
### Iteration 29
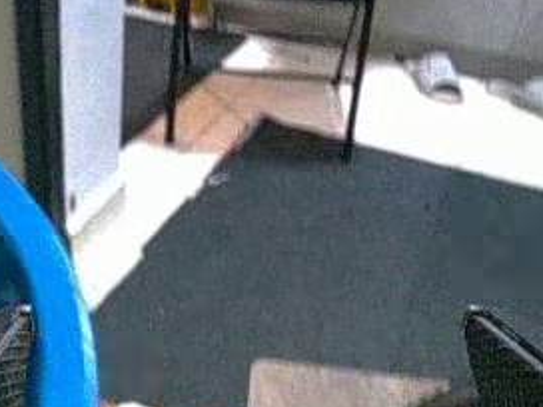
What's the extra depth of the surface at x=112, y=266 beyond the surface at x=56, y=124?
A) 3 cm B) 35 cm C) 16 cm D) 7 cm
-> C
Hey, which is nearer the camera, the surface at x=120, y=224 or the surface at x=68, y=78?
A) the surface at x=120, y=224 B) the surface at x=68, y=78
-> B
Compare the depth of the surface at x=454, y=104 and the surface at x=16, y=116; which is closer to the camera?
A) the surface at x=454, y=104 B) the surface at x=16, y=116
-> B
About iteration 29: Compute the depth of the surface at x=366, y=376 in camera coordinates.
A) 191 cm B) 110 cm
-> B

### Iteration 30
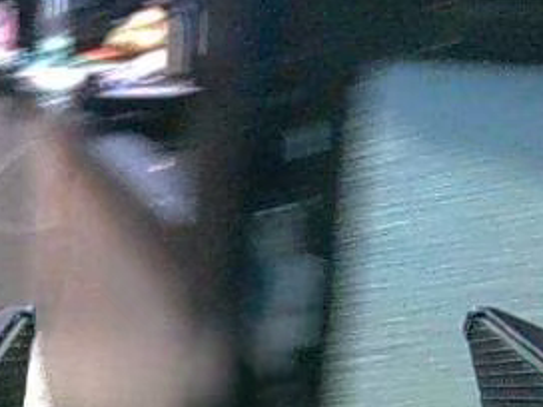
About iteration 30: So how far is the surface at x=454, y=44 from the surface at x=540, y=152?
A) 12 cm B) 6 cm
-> B
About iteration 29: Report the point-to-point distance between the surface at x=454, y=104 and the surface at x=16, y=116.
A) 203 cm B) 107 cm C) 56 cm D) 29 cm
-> B
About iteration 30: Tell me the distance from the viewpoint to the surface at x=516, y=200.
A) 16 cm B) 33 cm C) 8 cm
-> B
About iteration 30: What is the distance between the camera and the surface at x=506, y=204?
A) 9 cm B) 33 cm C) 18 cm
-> B
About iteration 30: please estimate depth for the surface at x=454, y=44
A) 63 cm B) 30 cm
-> B
